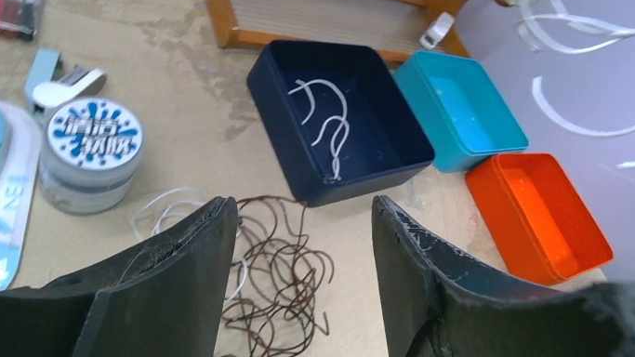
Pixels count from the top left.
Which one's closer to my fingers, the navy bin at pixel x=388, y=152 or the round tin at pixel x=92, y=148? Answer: the round tin
